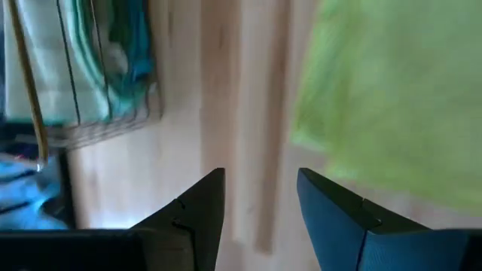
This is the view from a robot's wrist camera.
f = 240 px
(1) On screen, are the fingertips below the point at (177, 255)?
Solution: no
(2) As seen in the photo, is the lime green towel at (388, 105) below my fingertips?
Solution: no
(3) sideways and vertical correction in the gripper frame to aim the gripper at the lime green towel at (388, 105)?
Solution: right: 8.0 centimeters, then up: 2.3 centimeters
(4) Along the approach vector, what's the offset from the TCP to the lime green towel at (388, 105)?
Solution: 5.1 centimeters
